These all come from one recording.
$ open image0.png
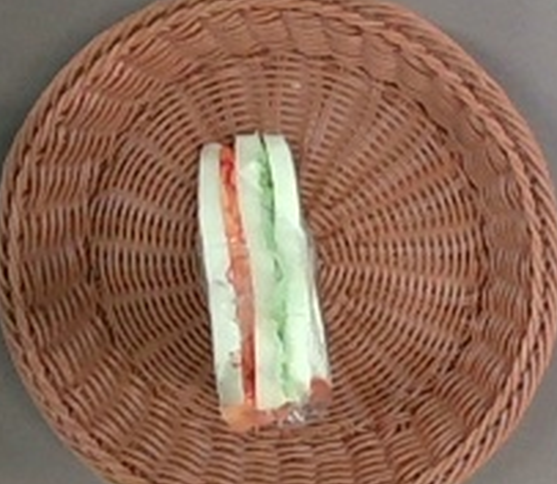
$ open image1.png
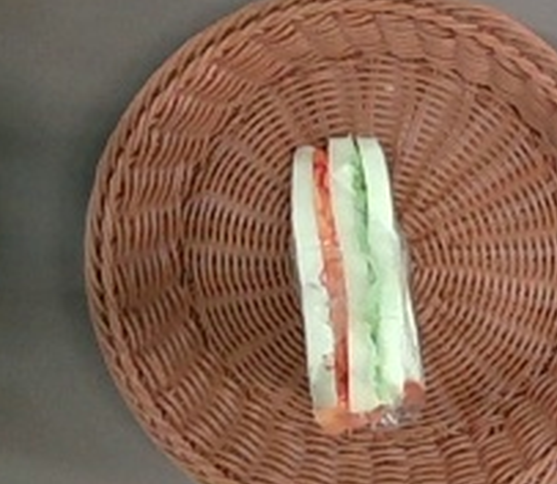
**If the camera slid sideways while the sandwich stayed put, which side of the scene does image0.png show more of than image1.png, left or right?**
Right.

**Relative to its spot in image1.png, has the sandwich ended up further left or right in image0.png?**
Left.

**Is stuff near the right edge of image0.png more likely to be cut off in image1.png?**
Yes.

